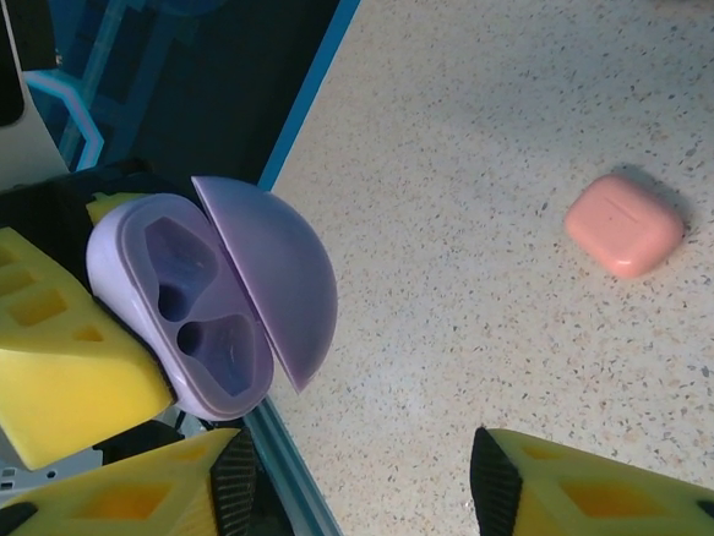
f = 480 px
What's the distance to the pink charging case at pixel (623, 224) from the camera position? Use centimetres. Close to 25.6 centimetres.
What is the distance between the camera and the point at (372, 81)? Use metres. Around 0.524 metres.
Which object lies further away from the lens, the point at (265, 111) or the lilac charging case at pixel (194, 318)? I think the point at (265, 111).
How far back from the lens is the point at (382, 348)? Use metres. Depth: 0.403 metres.
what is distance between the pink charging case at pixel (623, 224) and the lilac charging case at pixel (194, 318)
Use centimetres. I get 24.2 centimetres.
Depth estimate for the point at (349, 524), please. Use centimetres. About 37.8 centimetres from the camera.
